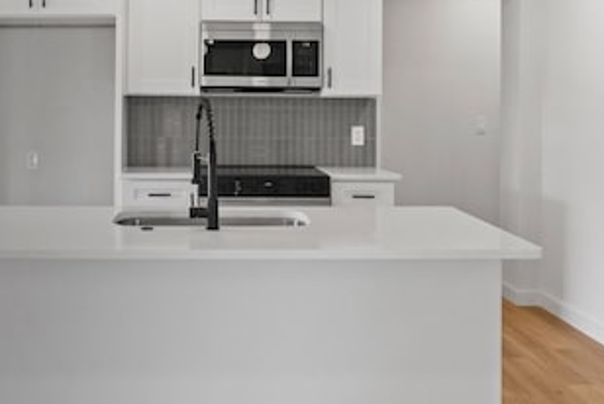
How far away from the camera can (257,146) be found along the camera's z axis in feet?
18.1

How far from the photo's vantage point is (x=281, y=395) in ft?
9.54

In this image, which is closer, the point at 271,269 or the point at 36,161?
the point at 271,269

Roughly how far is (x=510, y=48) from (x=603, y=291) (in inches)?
67.2

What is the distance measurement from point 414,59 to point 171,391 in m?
4.79

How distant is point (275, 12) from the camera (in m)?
5.00

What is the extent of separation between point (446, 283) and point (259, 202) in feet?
6.81

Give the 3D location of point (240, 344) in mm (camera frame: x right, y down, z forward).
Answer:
(-208, 466, 2874)

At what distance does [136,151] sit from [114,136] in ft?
1.00

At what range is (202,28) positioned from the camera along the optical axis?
497 cm

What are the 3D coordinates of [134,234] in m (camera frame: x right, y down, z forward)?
(-0.54, 0.11, 2.75)

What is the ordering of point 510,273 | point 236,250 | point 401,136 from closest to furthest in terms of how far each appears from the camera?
point 236,250 → point 510,273 → point 401,136

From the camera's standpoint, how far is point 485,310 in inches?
117

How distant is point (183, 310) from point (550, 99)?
3.33m

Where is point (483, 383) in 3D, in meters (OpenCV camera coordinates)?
(0.59, 0.59, 2.98)

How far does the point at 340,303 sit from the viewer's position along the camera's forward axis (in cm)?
290

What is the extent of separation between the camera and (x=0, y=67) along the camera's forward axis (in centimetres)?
524

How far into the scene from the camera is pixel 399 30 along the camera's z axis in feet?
23.2

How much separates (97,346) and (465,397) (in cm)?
123

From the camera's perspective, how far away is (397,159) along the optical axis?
7139mm

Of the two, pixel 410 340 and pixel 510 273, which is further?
pixel 510 273

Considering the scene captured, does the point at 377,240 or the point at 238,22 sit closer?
the point at 377,240

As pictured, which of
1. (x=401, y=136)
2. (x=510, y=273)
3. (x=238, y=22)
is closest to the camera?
(x=238, y=22)
